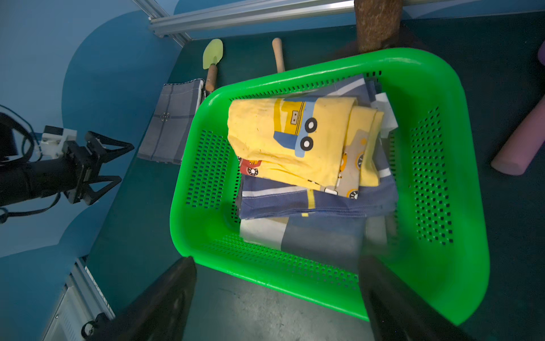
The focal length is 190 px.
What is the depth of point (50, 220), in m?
0.51
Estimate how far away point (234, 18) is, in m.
0.45
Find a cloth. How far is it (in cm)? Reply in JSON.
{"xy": [165, 139], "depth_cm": 53.5}
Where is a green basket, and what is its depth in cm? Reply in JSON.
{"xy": [443, 265], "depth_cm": 17.5}
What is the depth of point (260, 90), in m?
0.31
